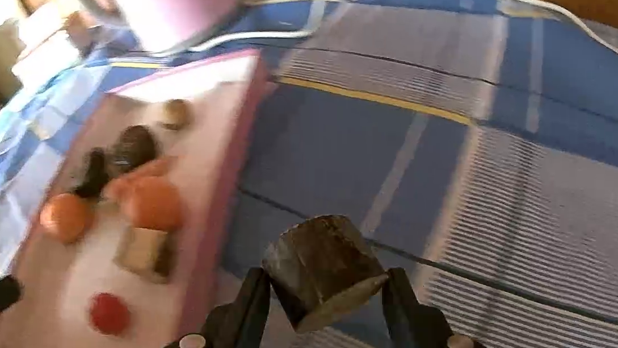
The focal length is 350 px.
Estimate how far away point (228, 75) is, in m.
0.295
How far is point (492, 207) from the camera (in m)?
0.185
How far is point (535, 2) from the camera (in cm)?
27.2
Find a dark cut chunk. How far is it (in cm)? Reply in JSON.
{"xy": [323, 270], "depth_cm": 10.0}
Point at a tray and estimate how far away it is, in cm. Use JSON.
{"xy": [236, 149], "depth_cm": 22.4}
